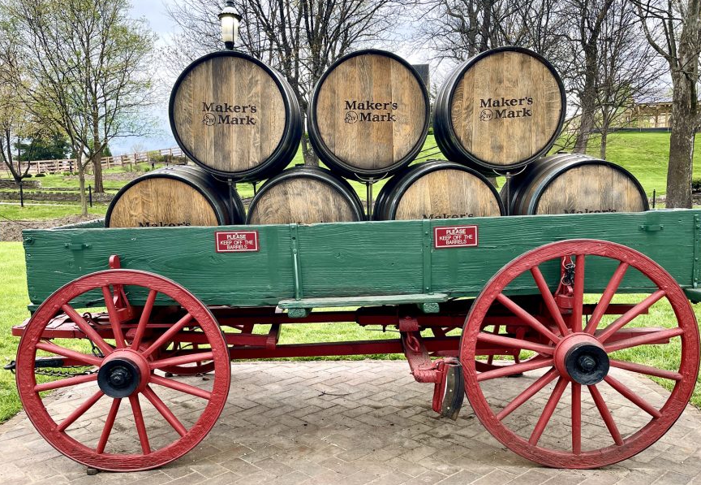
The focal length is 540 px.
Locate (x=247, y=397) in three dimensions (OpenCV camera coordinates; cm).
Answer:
(-82, 123, 426)

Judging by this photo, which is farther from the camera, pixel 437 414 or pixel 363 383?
pixel 363 383

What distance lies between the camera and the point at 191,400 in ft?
13.8

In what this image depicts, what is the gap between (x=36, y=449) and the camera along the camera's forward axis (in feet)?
11.2

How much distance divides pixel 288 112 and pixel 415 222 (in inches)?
38.8

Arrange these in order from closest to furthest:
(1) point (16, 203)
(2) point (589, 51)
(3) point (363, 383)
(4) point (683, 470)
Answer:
(4) point (683, 470)
(3) point (363, 383)
(2) point (589, 51)
(1) point (16, 203)

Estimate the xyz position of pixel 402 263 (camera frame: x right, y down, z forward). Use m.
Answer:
(0.29, 0.12, 2.99)

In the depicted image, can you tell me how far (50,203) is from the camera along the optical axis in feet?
76.6

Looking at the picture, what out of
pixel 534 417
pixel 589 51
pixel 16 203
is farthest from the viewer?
pixel 16 203

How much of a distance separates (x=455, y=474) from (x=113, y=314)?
6.75 ft

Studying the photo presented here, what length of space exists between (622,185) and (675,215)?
33 cm

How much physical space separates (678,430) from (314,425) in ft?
7.93

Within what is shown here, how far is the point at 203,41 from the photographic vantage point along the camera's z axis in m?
15.1

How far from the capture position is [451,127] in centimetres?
322

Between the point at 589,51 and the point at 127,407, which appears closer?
the point at 127,407

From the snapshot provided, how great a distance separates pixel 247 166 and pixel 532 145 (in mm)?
1733

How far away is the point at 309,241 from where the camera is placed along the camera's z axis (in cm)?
299

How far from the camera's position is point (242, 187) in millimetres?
25645

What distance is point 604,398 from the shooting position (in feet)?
13.2

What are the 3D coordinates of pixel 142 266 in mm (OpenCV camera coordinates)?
(-1168, 133, 3051)

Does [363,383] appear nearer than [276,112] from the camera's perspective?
No

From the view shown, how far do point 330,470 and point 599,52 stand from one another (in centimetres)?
1447

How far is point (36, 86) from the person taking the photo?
20268mm
